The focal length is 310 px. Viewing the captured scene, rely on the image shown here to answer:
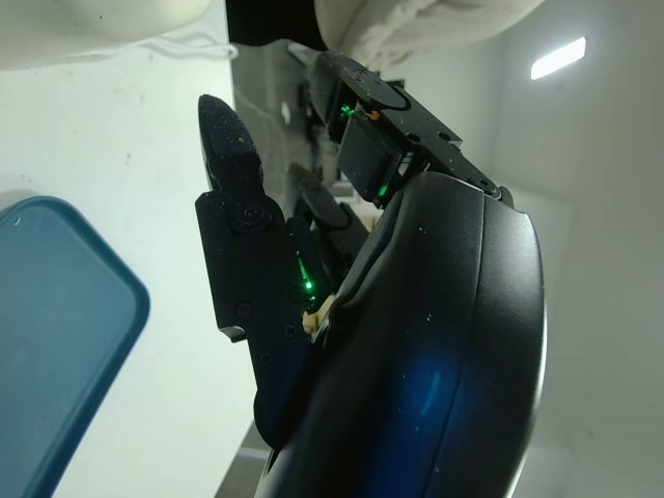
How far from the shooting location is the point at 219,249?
0.080m

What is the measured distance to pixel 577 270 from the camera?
320.4 centimetres

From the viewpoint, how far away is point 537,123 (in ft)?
11.599

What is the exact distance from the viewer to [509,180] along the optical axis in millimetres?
3857

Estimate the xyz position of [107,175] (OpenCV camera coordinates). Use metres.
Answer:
(-0.195, -0.062, 0.283)

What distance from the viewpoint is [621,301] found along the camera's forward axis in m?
2.856

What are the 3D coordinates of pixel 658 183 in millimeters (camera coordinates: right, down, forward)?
(2886, -520, 2568)

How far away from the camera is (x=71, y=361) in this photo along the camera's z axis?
0.828 feet

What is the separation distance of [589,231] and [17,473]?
411.7cm

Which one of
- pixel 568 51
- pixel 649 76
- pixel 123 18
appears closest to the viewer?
pixel 123 18

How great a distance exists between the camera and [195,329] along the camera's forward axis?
0.434m

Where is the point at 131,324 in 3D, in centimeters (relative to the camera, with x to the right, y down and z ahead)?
(-19.0, 8.1, 31.1)

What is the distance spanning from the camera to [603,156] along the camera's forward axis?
2962 millimetres

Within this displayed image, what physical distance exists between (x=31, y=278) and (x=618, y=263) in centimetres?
401.6

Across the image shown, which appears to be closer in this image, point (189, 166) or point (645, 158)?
point (189, 166)

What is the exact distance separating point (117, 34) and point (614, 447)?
14.822 feet

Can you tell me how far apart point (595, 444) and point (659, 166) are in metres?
2.739

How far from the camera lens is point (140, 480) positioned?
1.125 feet

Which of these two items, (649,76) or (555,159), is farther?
(555,159)

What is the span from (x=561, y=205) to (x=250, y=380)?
3.896 m

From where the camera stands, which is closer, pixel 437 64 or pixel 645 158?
pixel 645 158

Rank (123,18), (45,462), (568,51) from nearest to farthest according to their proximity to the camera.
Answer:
(123,18) → (45,462) → (568,51)

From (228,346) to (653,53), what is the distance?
3.989m
